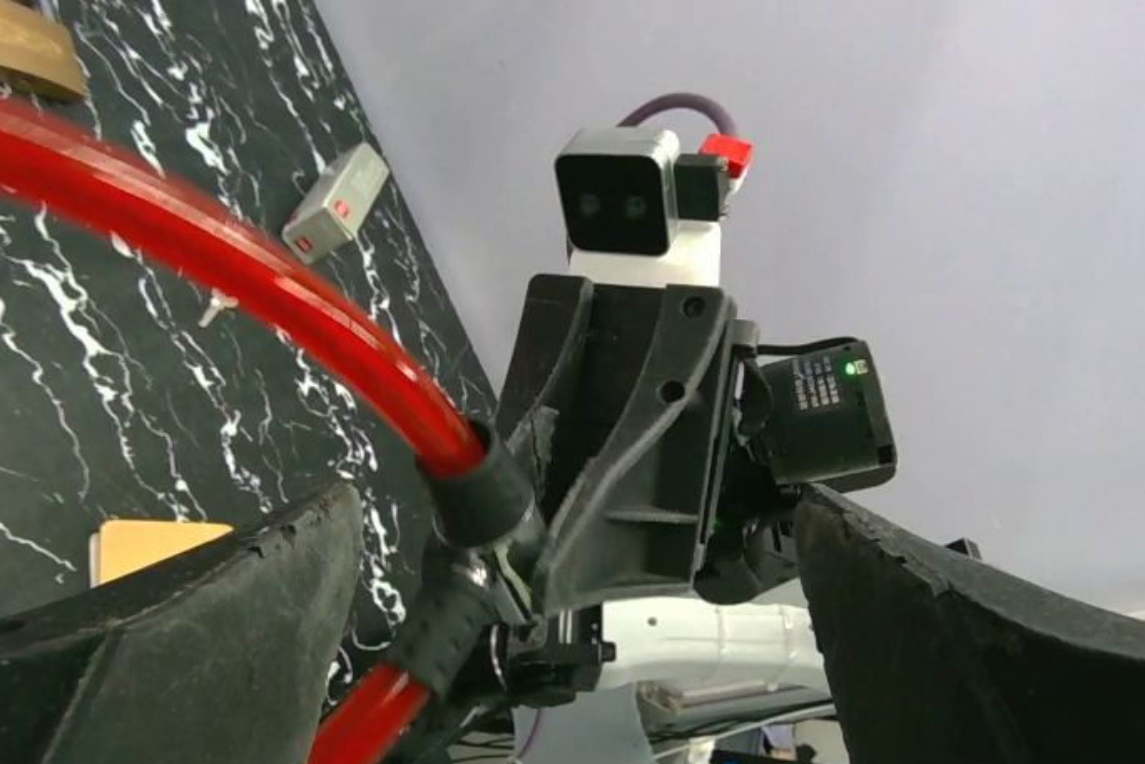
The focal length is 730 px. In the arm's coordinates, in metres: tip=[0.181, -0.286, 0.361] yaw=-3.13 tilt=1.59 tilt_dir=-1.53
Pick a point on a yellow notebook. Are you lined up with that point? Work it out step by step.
Yellow notebook: pixel (129, 544)
Spot straight below the gripper: (487, 525)
Error right in the picture ≈ 0.058 m (as if seen from straight overhead; perspective puts the point's pixel left of the landing spot)
Error up in the picture ≈ 0.122 m (as if seen from straight overhead; perspective puts the point's pixel below the landing spot)
Picture right, in the arm's axes = (cos(yaw), sin(yaw)) = (cos(-3.13), sin(-3.13)) = (-1.000, -0.012)
Picture up, in the arm's axes = (-sin(yaw), cos(yaw)) = (0.012, -1.000)
Move = error right * picture right + error up * picture up = 0.058 * (-1.000, -0.012) + 0.122 * (0.012, -1.000) = (-0.057, -0.123) m
Goal = tip + move = (0.181, -0.286) + (-0.057, -0.123) = (0.124, -0.409) m
Distance to move = sqrt((-0.057)^2 + (-0.123)^2) = 0.136 m
Lined up (within 0.02 m)? 0.136 >= 0.02, so no
